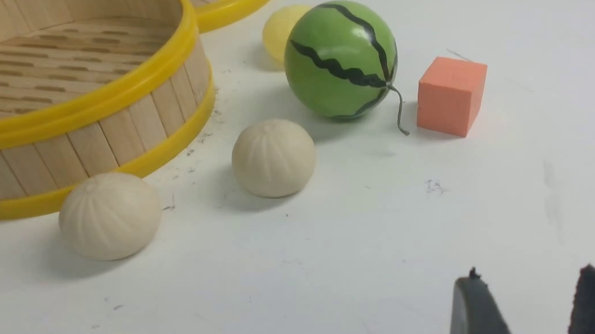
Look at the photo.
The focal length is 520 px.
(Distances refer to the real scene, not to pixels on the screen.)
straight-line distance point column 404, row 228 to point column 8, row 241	23.4 cm
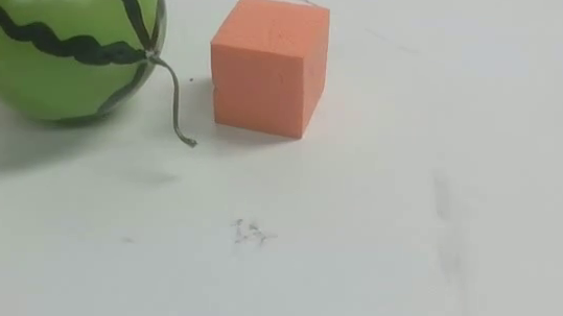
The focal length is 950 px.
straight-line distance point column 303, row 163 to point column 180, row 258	6.3 cm
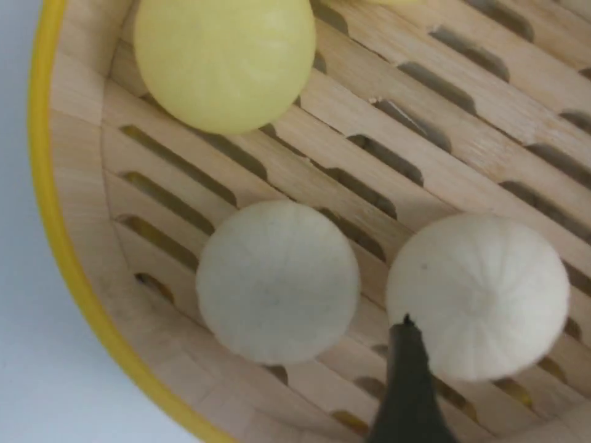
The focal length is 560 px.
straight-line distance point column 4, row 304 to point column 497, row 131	21.3 cm
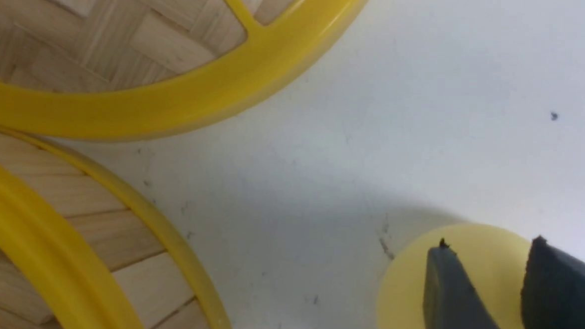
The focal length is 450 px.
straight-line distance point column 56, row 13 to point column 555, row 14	16.7 cm
